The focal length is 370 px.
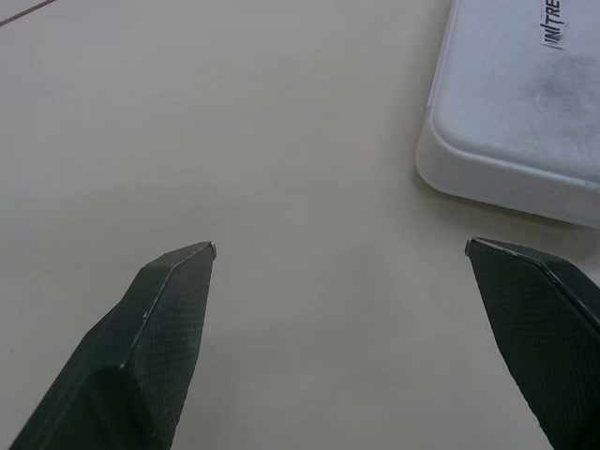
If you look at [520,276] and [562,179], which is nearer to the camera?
[520,276]

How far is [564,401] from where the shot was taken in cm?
6.4

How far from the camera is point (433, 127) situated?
13.1cm

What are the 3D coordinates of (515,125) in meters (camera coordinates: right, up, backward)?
(0.075, 0.036, -0.129)

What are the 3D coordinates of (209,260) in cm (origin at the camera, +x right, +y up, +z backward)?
(-2.4, -0.9, -9.7)

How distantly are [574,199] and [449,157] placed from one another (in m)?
0.04

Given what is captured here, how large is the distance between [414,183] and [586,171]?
58mm

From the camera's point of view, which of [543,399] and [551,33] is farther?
[551,33]

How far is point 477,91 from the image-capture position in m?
0.14

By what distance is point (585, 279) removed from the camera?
6.7cm

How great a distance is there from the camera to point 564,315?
64 millimetres

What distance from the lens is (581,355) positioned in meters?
0.06

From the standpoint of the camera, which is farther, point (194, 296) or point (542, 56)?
point (542, 56)

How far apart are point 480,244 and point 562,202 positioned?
54mm

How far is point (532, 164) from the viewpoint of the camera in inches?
4.82

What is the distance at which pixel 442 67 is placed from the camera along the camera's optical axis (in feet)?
0.47

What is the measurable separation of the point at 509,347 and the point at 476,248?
0.03 metres

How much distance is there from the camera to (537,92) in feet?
0.45

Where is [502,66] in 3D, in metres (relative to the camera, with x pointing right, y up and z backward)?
(0.078, 0.062, -0.141)

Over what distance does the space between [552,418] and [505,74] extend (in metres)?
0.12

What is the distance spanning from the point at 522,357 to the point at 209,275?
0.243ft
